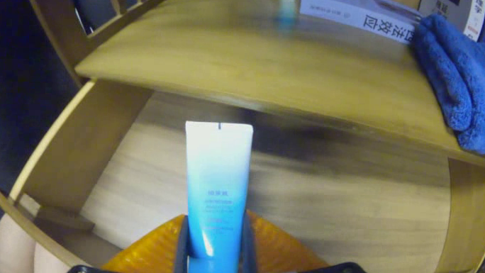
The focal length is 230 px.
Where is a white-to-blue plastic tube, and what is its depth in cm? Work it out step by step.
Position in the image: (218, 141)
Endpoints: (188, 203), (245, 205)
Size in pixels = sqrt((245 - 188)^2 + (205 - 203)^2) = 57 px
Actual size ≈ 3.2 cm
Depth = focal length * actual size / size in pixels = 230 * 3.2 / 57 = 12.9 cm
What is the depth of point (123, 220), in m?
0.23
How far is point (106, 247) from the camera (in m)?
0.18
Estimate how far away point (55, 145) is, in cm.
18.4
